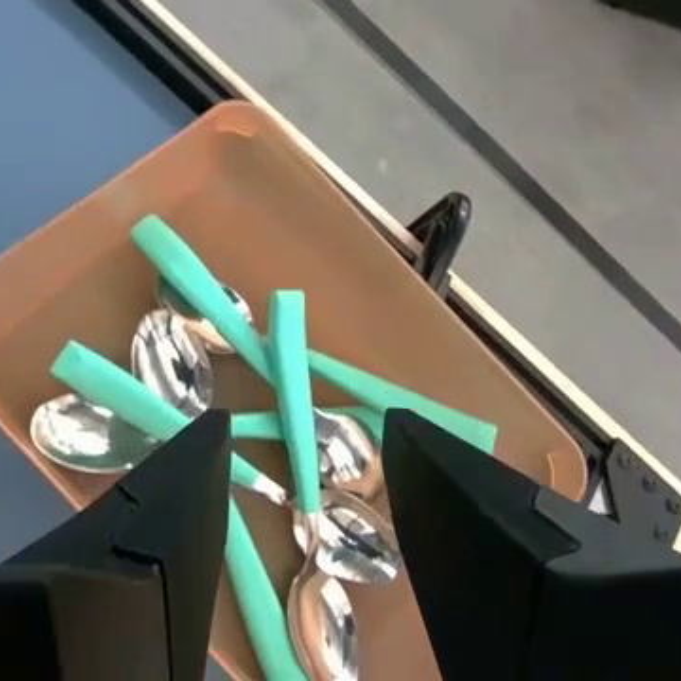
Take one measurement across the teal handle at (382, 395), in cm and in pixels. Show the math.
Actual span: about 10.6 cm
Edge pixels: (311, 365), (494, 442)
Apparent span = sqrt((494 - 311)^2 + (442 - 365)^2) = 199 px
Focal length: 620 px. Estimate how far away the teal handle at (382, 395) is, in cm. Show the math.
Distance from the camera = focal length * actual span / apparent span = 620 * 10.6 / 199 = 33.0 cm
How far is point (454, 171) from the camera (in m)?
1.56
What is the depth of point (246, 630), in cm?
29.1
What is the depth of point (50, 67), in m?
0.35
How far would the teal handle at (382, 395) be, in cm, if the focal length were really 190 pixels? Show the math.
Distance from the camera = focal length * actual span / apparent span = 190 * 10.6 / 199 = 10.1 cm
